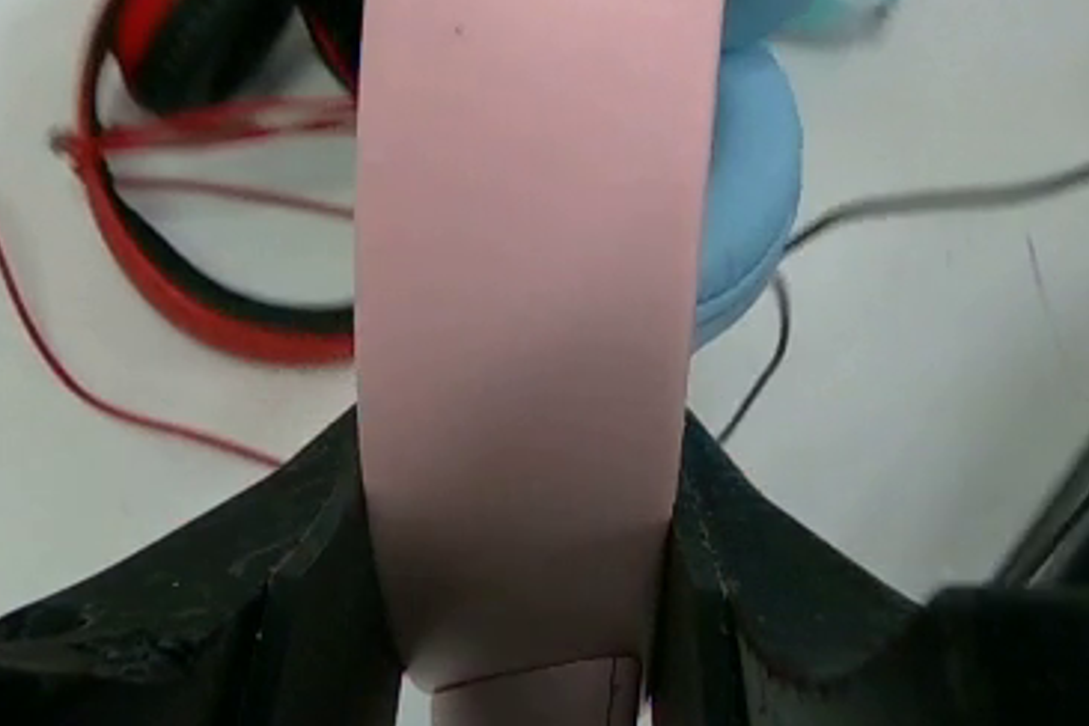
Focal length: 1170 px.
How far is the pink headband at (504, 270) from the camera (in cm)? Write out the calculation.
Actual size ≈ 2.8 cm
Endpoints: (357, 259), (698, 285)
Size in pixels = √((698 - 357)² + (285 - 259)²) = 342 px
Distance from the camera = focal length × actual size / size in pixels = 1170 × 2.8 / 342 = 9.6 cm
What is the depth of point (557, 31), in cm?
8.9
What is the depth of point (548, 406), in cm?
10.0
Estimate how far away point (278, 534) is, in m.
0.093
